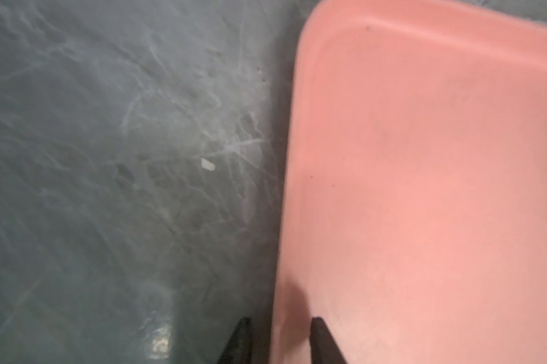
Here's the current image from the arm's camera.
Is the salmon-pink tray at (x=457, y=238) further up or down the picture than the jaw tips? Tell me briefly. The salmon-pink tray at (x=457, y=238) is further up in the picture.
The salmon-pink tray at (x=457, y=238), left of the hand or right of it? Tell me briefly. Easy: right.
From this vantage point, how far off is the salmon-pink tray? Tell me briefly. Somewhere near 4 inches.
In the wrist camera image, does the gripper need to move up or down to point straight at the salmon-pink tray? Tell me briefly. Direction: up.
